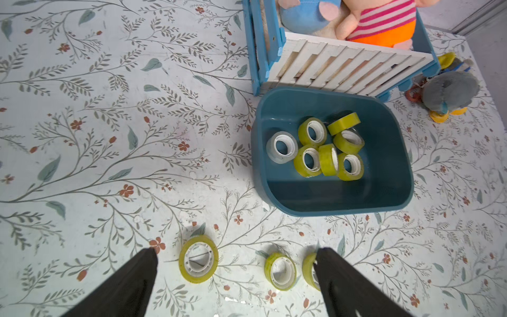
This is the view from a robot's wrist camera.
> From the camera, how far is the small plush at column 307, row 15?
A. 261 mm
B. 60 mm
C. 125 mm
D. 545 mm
A.
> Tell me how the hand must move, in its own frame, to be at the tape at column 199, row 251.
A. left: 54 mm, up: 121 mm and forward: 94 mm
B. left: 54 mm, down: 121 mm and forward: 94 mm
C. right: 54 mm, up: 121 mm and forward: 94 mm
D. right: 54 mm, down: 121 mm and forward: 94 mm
B.
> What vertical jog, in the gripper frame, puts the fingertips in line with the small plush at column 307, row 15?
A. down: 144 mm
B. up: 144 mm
B.
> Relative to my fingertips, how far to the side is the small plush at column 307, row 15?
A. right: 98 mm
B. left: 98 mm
A.
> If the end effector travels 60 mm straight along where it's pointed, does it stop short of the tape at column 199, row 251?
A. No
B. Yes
B.
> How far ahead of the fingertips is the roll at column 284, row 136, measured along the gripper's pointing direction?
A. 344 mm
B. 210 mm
B.
